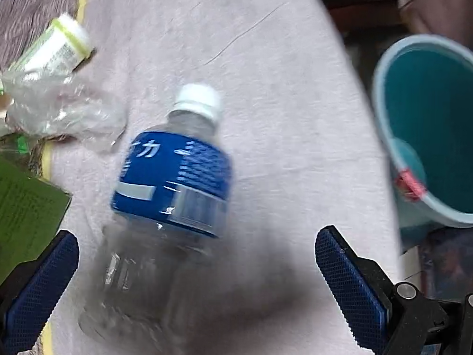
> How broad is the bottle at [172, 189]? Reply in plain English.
The bottle at [172, 189] has a width of 5.9 cm.
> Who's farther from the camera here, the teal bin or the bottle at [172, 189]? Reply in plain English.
Given the teal bin and the bottle at [172, 189], the farther one from the lens is the teal bin.
